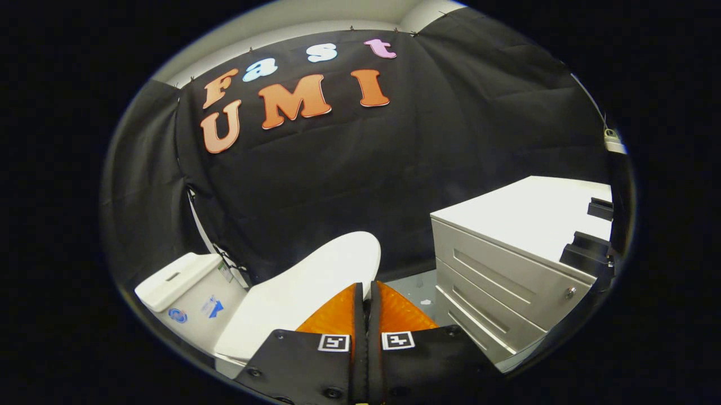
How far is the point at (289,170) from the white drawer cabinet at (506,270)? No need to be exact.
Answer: 100 centimetres
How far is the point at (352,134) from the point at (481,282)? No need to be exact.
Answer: 90 centimetres
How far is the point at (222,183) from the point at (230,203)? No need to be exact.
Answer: 16 centimetres
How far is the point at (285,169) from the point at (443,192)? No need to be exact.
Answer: 92 centimetres
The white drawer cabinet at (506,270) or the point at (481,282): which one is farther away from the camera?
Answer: The point at (481,282)
